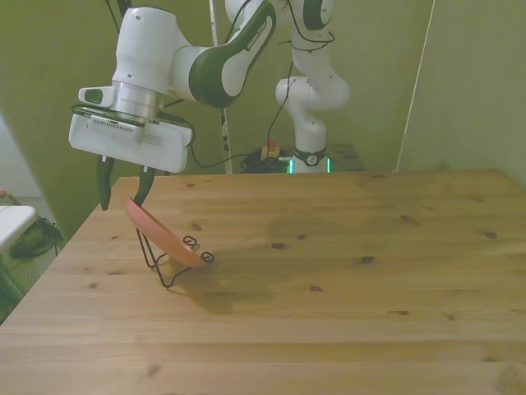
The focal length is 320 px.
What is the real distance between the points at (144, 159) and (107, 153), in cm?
7.6
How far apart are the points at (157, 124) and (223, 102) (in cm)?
11.7
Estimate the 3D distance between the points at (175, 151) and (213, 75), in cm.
13.9
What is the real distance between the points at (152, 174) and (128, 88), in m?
0.144
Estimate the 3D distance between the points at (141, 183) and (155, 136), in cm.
8.7
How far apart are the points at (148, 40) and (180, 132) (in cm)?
14.5
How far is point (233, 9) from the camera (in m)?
0.638
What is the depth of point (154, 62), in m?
0.502
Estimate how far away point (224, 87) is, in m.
0.524
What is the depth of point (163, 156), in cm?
54.2
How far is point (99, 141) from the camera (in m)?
0.541
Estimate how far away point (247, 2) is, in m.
0.599
